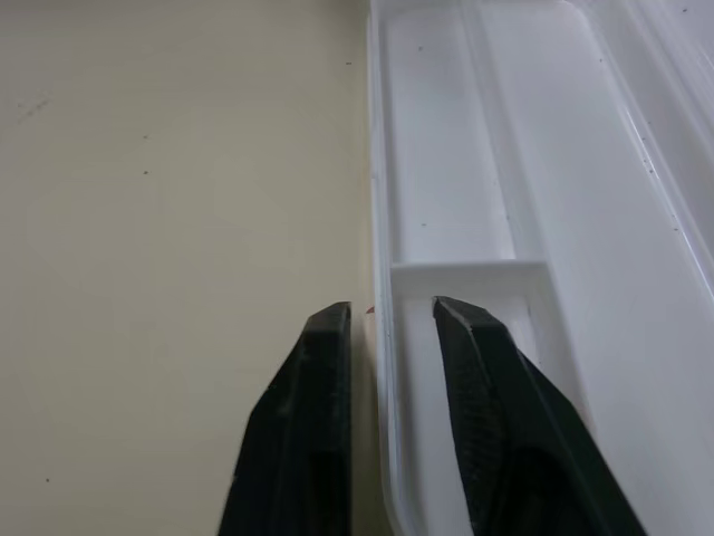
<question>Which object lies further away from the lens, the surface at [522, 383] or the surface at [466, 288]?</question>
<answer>the surface at [466, 288]</answer>
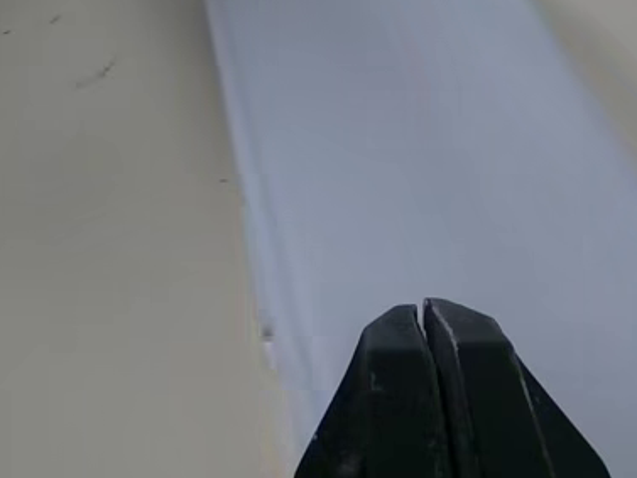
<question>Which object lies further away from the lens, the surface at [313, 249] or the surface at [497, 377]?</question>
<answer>the surface at [313, 249]</answer>
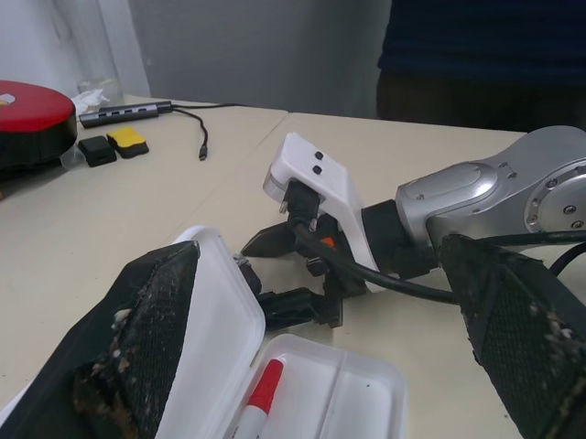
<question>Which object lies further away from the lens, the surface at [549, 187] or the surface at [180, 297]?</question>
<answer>the surface at [549, 187]</answer>
